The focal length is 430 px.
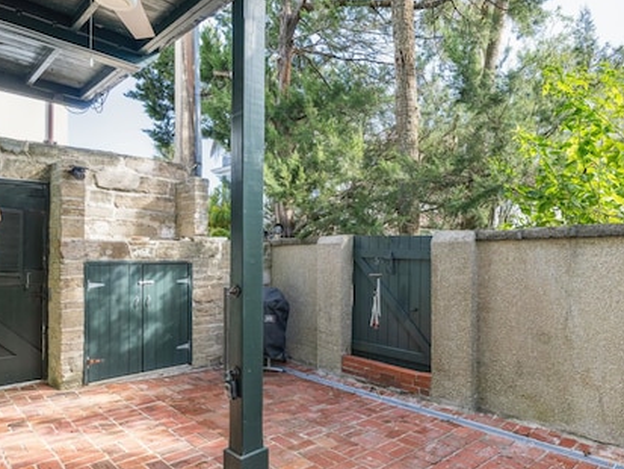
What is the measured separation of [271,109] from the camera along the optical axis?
627 cm

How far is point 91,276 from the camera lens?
4636mm

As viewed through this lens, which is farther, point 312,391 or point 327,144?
point 327,144

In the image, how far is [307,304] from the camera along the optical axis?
213 inches

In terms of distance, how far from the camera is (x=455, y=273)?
3.67 metres

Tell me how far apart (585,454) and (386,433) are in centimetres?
140

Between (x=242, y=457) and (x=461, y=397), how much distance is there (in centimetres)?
209

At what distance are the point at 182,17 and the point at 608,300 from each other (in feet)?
12.3

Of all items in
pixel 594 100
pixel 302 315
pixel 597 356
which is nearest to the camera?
pixel 597 356

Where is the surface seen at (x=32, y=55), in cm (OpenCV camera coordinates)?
(-253, -164, 438)

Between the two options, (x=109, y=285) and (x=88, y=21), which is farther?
(x=109, y=285)

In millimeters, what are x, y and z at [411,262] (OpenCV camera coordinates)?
(1023, 286, 4199)

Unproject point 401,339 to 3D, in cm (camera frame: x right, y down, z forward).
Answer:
(94, 109, 429)

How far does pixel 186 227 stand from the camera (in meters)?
5.48

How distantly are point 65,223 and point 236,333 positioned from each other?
295cm

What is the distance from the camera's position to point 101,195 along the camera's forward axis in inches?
199

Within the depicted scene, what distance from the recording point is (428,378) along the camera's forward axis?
152 inches

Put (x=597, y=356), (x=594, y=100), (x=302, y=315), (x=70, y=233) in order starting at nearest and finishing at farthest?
(x=597, y=356) < (x=594, y=100) < (x=70, y=233) < (x=302, y=315)

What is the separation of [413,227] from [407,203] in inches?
16.4

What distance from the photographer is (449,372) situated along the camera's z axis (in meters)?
3.67

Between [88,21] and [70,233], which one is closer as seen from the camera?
[88,21]

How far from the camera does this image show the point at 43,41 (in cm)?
373

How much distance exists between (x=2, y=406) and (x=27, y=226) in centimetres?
172
